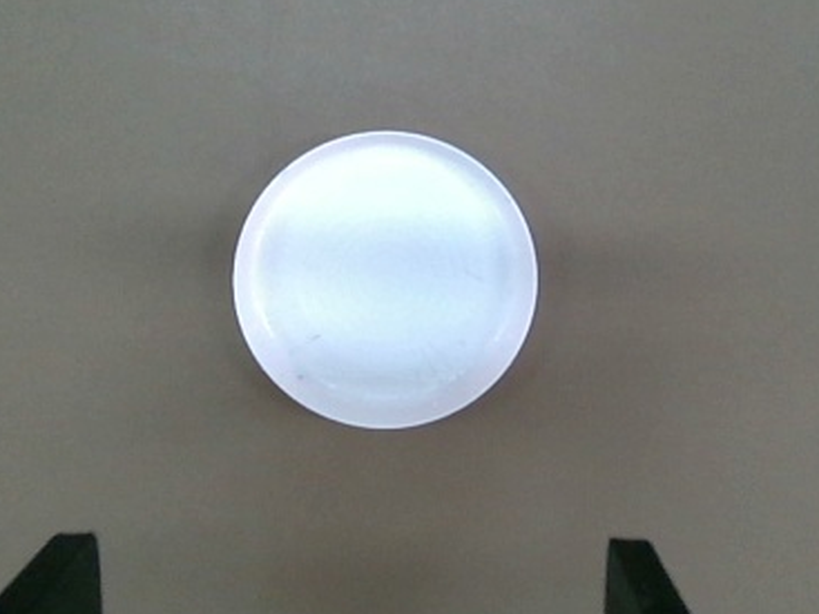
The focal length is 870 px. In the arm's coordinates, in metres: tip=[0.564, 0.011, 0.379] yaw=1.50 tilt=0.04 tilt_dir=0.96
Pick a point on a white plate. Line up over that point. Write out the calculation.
White plate: pixel (384, 257)
Going straight down, the gripper lands at: (372, 257)
Gap right in the image ≈ 0.007 m
Gap up in the image ≈ -0.001 m
Image right, in the arm's axes = (cos(yaw), sin(yaw)) = (cos(1.50), sin(1.50)) = (0.071, 0.997)
Image up, in the arm's axes = (-sin(yaw), cos(yaw)) = (-0.997, 0.071)
Move = gap right × image right + gap up × image up = 0.007 × (0.071, 0.997) + (-0.001) × (-0.997, 0.071) = (0.001, 0.007) m
New position = tip + move = (0.564, 0.011) + (0.001, 0.007) = (0.565, 0.018) m
Length of the move = √(0.001² + 0.007²) = 0.007 m
Lined up already (within 0.02 m)? 0.007 < 0.02, so yes
